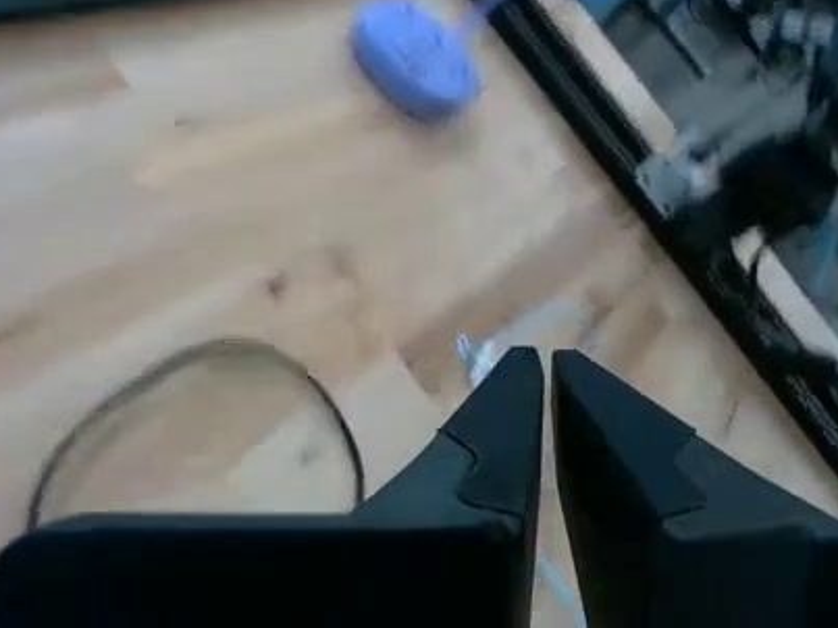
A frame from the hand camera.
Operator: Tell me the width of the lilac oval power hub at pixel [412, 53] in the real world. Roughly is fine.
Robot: ~11 cm
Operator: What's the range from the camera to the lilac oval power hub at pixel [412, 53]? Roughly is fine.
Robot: ~53 cm
